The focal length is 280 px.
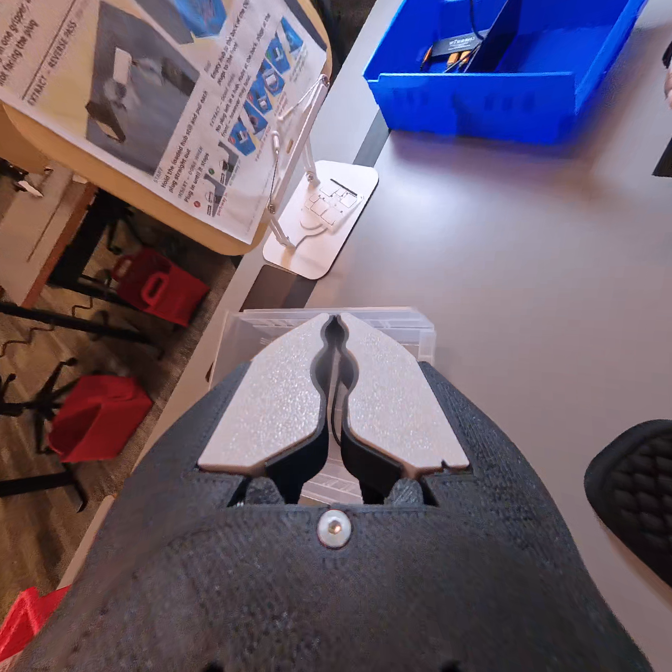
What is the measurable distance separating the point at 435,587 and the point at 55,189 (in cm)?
189.1

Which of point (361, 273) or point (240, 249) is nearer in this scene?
point (240, 249)

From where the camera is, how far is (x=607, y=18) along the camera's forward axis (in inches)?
15.11

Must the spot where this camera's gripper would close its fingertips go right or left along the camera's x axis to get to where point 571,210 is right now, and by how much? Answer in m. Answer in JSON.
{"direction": "right", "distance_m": 0.297}

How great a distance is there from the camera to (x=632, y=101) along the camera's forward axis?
14.03 inches

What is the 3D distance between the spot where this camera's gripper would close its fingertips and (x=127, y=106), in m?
0.300

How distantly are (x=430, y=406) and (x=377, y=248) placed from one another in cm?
41.7

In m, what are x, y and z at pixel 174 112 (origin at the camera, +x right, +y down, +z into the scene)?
(-0.161, -0.224, 0.282)

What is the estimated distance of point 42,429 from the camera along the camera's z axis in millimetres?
1933

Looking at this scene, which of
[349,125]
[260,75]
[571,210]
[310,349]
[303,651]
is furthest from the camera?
[349,125]

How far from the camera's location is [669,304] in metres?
0.295

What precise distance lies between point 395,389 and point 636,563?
1.210 ft

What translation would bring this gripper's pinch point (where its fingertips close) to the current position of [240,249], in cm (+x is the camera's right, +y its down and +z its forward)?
(-11.8, -9.9, 20.6)

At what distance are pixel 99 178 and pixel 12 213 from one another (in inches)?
74.51

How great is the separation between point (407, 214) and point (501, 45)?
276 millimetres

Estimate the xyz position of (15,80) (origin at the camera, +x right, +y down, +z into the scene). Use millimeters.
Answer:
(-242, -194, 213)

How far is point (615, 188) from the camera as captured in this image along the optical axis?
34.1cm

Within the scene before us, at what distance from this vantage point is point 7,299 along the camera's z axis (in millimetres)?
2877

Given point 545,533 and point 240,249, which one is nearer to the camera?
point 545,533

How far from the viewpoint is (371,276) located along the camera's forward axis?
45.3 cm

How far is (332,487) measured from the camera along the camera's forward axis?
1.080ft

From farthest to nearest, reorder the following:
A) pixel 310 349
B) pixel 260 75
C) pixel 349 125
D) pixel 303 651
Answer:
1. pixel 349 125
2. pixel 260 75
3. pixel 310 349
4. pixel 303 651

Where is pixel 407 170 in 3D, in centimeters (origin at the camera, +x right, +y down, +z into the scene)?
(12.0, -27.8, 47.4)

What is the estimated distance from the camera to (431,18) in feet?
1.563

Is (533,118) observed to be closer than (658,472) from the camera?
No

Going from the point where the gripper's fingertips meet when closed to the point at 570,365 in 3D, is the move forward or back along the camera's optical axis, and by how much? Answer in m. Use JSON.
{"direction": "forward", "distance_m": 0.174}

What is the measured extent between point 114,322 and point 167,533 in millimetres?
2623
